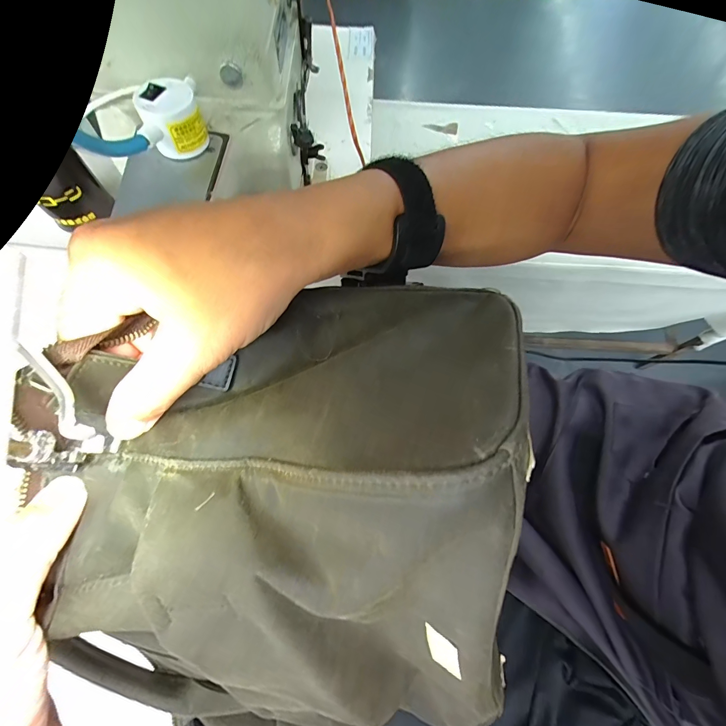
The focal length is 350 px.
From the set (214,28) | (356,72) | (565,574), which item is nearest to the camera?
(214,28)

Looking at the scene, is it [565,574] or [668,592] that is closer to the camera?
[668,592]

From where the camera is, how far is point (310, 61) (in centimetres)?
32.1

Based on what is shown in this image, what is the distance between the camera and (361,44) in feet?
1.744

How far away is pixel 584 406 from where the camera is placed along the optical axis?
1.395 feet

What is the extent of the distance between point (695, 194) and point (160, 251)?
28.4cm

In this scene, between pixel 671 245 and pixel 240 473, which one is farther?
pixel 671 245

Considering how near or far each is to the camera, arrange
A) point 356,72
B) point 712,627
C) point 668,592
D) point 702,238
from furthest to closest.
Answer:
point 356,72 > point 668,592 > point 712,627 > point 702,238

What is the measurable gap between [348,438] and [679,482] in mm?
371

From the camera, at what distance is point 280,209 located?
14.8 centimetres

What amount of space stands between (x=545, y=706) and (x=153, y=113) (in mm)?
562

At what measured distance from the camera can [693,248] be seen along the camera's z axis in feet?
0.698

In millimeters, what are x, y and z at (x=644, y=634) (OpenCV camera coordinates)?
(242, 233, 298)

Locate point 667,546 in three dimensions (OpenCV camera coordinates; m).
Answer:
(0.265, 0.159, 0.301)

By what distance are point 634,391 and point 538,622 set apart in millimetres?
299

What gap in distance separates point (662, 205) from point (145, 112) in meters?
0.323

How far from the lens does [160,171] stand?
23.9 centimetres

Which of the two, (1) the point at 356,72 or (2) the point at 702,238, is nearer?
(2) the point at 702,238

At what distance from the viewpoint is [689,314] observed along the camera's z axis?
32.39 inches

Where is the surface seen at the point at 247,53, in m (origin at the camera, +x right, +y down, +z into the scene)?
(-0.076, -0.204, 0.229)

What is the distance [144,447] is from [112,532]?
3.8 centimetres

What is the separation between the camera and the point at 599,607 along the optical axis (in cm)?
33.9

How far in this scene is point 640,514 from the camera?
0.329 m
